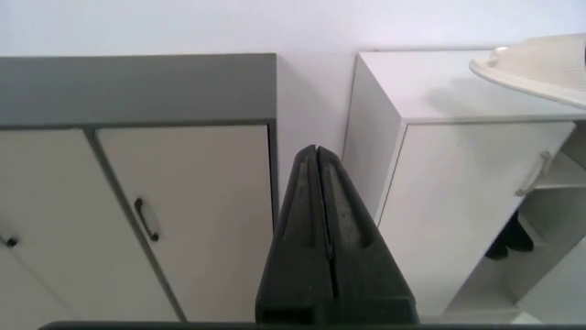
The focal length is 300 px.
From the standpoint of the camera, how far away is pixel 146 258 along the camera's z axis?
1.758 ft

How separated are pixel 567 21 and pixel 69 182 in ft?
2.952

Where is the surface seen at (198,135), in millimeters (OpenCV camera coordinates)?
(-121, -44, 383)

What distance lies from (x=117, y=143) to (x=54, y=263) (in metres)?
0.314

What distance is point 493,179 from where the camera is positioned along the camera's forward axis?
0.448m

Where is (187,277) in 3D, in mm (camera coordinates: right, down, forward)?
(-201, 206, 570)

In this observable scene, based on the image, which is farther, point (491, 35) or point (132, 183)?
point (491, 35)

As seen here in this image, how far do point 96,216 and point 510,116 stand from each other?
2.003ft

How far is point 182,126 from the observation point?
0.391 meters

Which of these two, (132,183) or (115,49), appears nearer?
(132,183)

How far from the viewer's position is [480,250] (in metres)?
0.566

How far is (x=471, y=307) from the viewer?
0.810 metres

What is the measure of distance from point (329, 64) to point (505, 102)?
12.09 inches

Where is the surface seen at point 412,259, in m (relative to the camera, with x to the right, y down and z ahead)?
(0.227, 0.171, 0.563)

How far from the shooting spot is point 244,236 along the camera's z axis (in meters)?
0.503

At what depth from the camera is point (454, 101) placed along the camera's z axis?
0.418 m

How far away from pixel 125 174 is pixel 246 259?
25.8 centimetres

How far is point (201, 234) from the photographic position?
1.610 ft

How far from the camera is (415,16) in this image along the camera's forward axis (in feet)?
1.773

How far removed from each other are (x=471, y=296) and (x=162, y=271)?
809 millimetres
